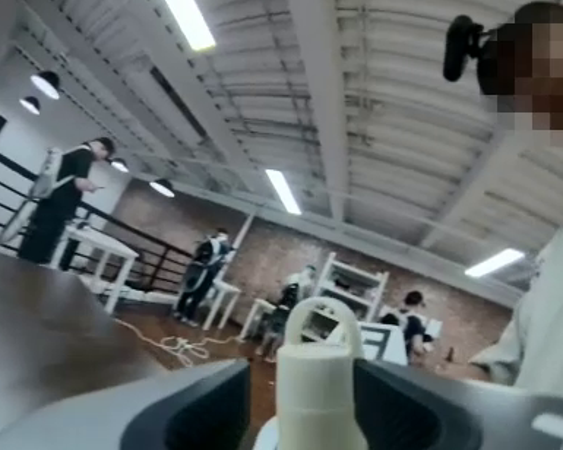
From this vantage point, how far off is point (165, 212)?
Around 213.4 inches
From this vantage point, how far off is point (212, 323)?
Around 133.5 inches
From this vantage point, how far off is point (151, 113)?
Around 149.6 inches
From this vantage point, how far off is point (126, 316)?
Around 85.2 inches
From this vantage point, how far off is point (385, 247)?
Around 154.3 inches
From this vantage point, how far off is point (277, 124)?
Around 113.1 inches
